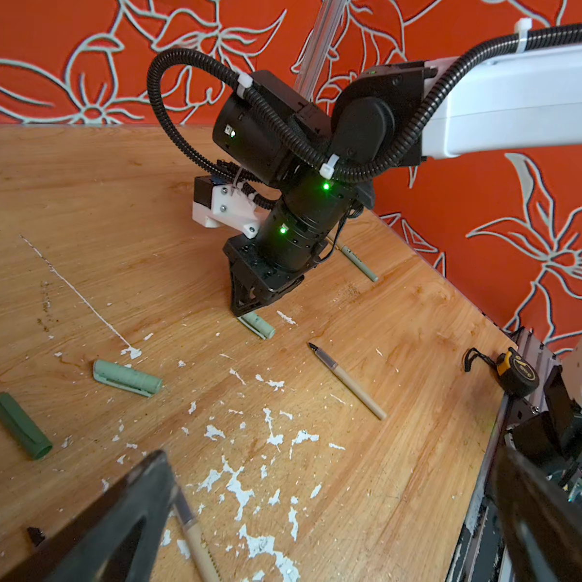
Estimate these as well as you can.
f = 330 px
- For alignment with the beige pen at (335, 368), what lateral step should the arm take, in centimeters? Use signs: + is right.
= 1.3
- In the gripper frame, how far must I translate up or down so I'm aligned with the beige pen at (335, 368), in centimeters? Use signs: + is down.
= 18.4
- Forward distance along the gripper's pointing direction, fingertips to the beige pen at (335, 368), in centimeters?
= 25.2
